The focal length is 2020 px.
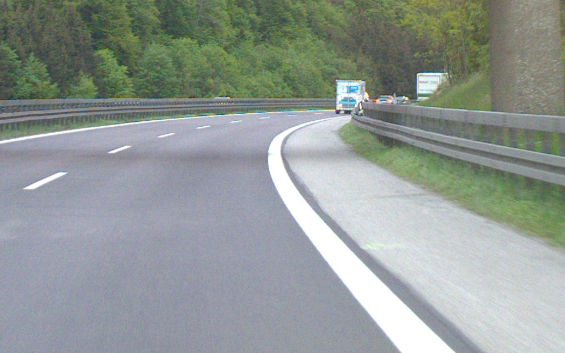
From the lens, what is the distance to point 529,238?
68.8ft

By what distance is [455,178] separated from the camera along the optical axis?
31.5 meters

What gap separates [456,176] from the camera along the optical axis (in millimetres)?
31562

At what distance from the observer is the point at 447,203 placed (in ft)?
89.4

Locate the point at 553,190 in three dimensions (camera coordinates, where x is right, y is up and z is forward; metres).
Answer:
(3.35, -0.17, 25.24)

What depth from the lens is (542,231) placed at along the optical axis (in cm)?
2156

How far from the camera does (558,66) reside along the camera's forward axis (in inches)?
1752

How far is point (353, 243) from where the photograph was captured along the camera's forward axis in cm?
2036

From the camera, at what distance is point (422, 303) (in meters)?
14.7

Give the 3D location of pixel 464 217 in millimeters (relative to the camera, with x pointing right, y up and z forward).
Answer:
(2181, -487, 24410)

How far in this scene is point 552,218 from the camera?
2210 cm
